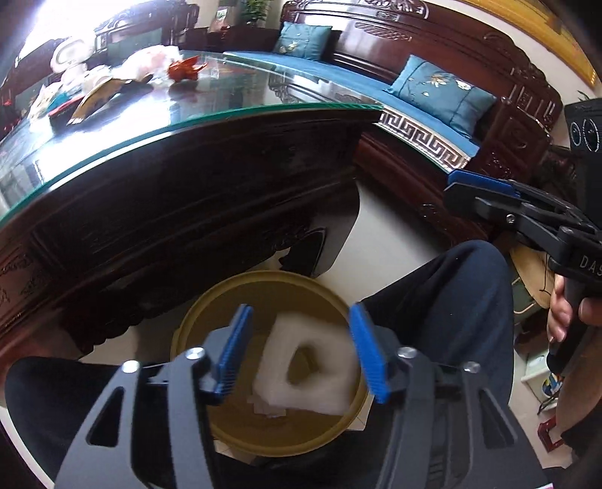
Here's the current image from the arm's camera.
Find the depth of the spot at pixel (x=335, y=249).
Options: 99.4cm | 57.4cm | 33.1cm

57.4cm

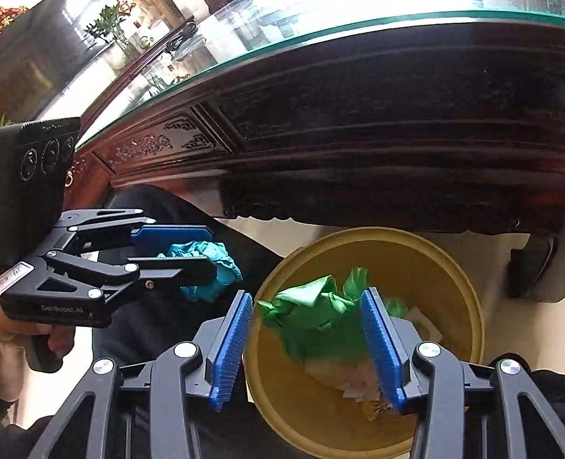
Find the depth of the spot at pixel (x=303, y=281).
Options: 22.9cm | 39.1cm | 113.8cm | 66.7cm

39.1cm

